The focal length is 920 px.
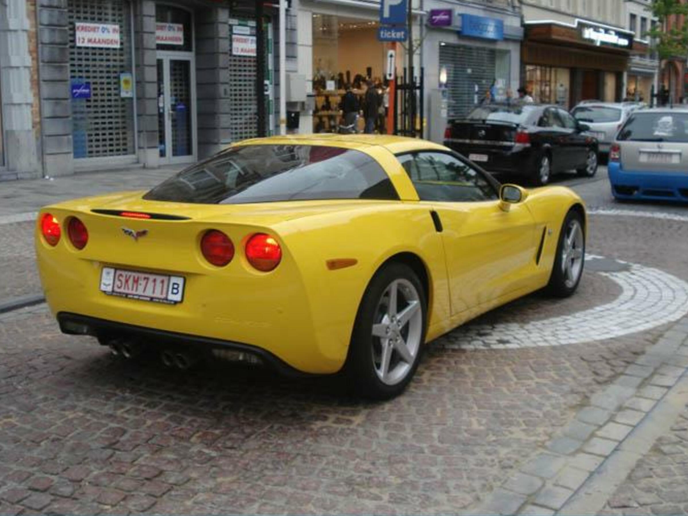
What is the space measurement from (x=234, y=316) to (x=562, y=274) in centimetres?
386

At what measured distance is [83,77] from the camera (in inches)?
708

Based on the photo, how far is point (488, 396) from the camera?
5.10 meters

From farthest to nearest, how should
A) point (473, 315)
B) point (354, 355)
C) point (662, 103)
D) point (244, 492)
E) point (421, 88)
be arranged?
1. point (662, 103)
2. point (421, 88)
3. point (473, 315)
4. point (354, 355)
5. point (244, 492)

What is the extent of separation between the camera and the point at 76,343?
613cm

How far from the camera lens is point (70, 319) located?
4.91 m

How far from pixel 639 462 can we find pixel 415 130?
19.1 meters

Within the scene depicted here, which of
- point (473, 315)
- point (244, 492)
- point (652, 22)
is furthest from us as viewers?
point (652, 22)

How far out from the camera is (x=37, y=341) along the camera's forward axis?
620 centimetres

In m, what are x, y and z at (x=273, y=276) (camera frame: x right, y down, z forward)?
(-0.33, 0.09, 4.24)

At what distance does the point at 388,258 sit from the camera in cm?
483

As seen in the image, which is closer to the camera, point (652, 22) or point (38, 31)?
point (38, 31)

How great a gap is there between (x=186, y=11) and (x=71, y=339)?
15.8m

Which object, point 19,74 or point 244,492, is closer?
point 244,492

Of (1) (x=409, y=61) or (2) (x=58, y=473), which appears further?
(1) (x=409, y=61)

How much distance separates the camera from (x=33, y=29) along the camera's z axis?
1672cm

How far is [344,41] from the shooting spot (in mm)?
27931

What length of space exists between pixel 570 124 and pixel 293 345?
1603cm

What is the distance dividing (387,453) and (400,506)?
0.56 metres

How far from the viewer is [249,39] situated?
22153 mm

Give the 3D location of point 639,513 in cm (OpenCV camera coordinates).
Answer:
(117, 101, 367)

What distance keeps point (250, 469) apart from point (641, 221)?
32.5ft

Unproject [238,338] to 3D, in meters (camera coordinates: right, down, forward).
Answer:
(-0.50, 0.38, 4.36)
